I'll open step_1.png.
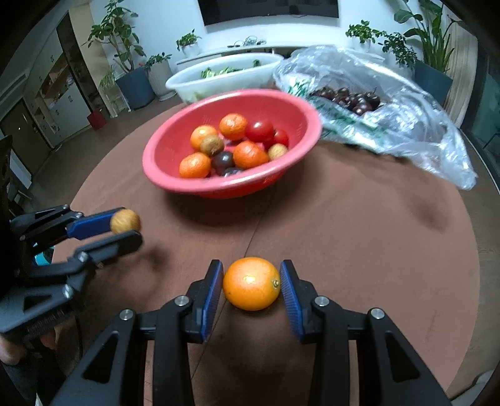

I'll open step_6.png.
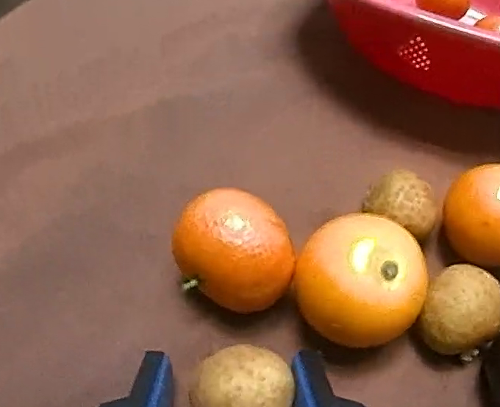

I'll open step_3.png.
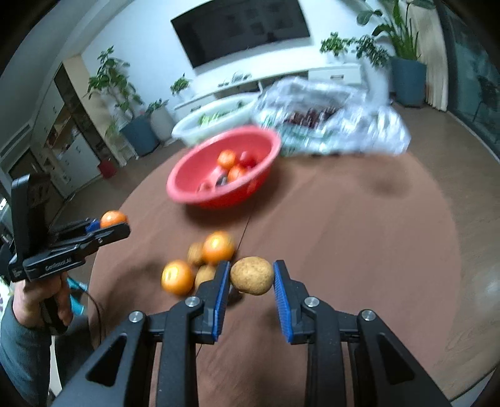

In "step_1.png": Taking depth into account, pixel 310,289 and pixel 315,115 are 16.5 centimetres apart.
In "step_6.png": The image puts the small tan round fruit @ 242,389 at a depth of 10.2 centimetres.
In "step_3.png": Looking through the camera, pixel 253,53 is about 148.6 centimetres away.
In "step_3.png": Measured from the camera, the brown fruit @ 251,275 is 10.6 centimetres away.
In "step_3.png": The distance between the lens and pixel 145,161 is 214.5 centimetres.
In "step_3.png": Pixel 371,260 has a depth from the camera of 16.7 centimetres.
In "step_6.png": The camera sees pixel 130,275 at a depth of 14.9 centimetres.
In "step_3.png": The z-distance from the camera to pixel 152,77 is 166.0 centimetres.
